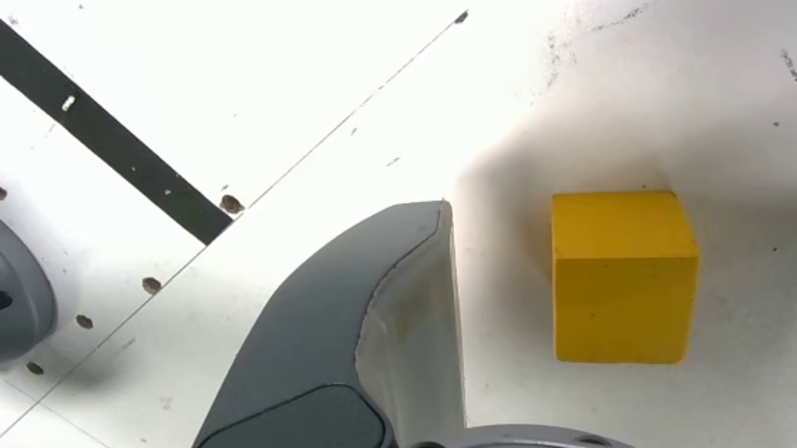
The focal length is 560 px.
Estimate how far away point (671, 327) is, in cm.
16.4
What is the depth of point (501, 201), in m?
0.19
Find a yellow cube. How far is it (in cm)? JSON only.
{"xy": [624, 276], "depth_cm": 15.7}
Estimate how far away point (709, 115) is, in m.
0.17
